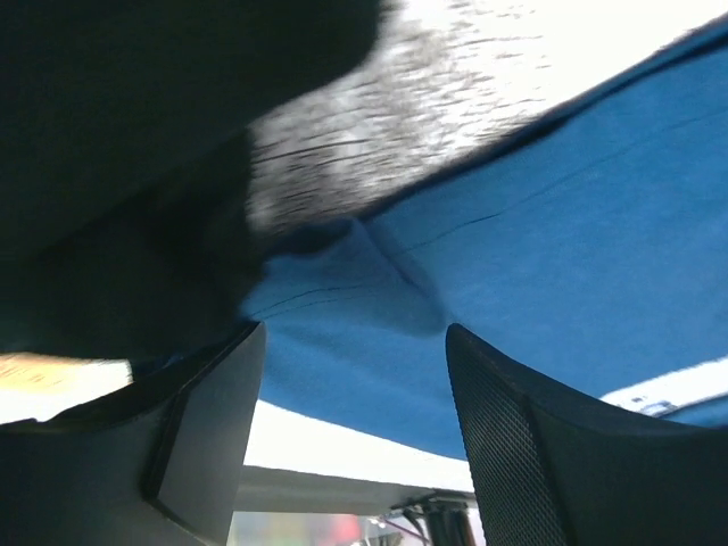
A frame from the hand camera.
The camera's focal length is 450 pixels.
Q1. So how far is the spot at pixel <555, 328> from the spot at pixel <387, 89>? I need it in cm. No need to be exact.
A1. approx. 15 cm

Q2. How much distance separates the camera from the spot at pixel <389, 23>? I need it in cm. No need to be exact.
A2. approx. 8 cm

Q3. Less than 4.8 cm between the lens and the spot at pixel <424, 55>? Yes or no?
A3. no

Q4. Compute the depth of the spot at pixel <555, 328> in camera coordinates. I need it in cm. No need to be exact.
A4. approx. 20 cm

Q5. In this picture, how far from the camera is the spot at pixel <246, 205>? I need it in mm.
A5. approx. 109 mm

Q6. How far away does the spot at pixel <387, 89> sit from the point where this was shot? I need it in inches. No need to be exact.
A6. approx. 4 in

